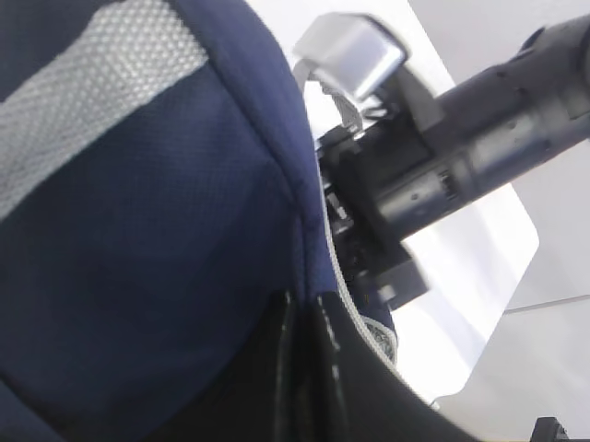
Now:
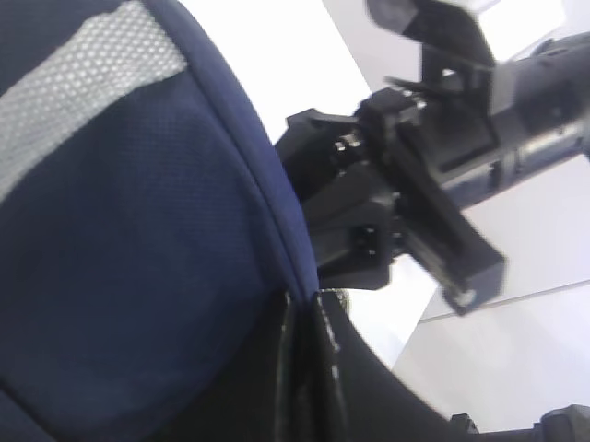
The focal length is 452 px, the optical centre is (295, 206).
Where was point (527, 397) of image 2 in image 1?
out of view
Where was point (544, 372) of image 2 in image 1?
out of view
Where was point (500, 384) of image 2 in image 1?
[587, 386]
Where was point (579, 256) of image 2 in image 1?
out of view
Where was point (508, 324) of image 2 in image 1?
out of view
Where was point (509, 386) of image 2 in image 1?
out of view
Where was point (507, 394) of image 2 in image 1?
out of view
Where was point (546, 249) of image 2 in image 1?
out of view
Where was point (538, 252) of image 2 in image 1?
out of view
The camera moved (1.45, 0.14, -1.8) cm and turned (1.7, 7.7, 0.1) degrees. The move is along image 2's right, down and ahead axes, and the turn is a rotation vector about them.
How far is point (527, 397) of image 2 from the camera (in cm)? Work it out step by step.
Same point in image 1: out of view, so can't triangulate
Depth ≈ 92.3 cm
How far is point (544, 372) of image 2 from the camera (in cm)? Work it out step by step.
Same point in image 1: out of view, so can't triangulate
Depth ≈ 89.1 cm
